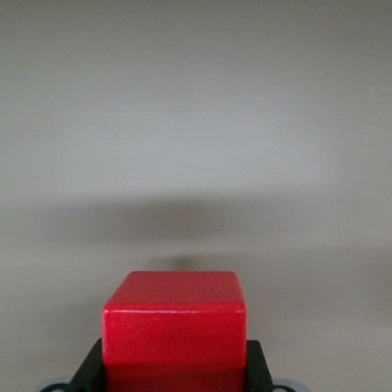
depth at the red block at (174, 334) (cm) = 13
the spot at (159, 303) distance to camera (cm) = 13
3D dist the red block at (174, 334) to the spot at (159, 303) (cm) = 1
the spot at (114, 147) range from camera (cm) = 27
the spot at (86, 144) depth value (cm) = 27
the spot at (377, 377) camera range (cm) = 28
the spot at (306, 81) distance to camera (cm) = 27
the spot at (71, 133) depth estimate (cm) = 26
